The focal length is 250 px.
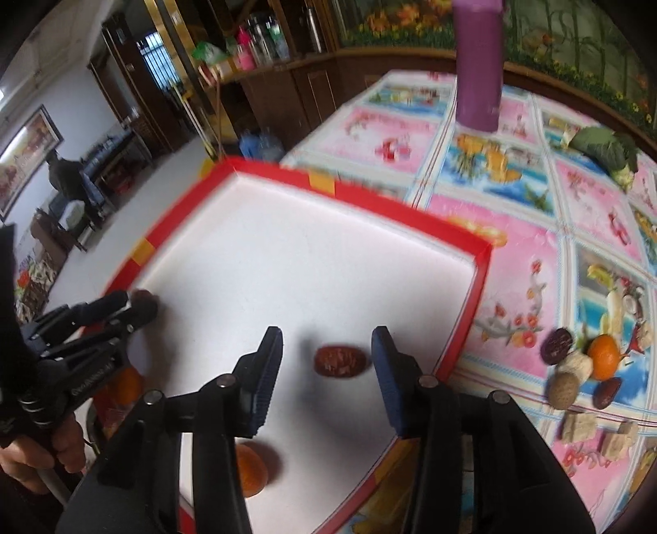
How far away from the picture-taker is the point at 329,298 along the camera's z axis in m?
0.160

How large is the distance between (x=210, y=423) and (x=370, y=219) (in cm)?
16.8

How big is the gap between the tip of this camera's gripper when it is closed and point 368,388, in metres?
0.036

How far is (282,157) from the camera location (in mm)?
1424

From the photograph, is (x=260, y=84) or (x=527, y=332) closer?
(x=527, y=332)

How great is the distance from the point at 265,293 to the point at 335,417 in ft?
0.307

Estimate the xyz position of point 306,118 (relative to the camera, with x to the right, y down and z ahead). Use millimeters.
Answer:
(-107, -856, 1236)

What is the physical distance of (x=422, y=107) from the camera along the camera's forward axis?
0.302m

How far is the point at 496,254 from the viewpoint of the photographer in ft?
0.512

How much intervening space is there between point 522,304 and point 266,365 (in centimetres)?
16.1

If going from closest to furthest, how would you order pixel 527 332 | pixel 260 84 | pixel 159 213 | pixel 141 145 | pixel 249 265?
1. pixel 527 332
2. pixel 249 265
3. pixel 260 84
4. pixel 159 213
5. pixel 141 145

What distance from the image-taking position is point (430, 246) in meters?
0.166

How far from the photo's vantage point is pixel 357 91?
1087mm

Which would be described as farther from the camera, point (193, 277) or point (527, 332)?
point (193, 277)

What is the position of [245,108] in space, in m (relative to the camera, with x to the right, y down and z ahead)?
(-0.638, -1.294, 1.638)

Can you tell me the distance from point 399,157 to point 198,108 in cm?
211.0

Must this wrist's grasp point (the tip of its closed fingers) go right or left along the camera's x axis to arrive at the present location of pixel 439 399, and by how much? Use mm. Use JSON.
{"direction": "right", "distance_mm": 35}

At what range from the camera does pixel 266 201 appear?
22.4 centimetres

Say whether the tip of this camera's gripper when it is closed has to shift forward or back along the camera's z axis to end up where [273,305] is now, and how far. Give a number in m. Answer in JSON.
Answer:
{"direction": "forward", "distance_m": 0.035}

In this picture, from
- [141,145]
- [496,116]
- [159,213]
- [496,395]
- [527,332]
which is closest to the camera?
[496,395]

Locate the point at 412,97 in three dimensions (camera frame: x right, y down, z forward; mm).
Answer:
(142, -282, 325)

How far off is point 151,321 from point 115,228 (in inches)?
117.42

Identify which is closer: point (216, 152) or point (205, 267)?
point (205, 267)

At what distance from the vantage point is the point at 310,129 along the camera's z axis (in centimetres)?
129.1

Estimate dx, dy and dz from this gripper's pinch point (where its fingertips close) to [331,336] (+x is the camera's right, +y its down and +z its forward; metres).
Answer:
(0.002, 0.002, 0.017)

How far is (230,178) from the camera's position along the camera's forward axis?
0.826 feet

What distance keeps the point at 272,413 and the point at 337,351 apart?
0.054 m
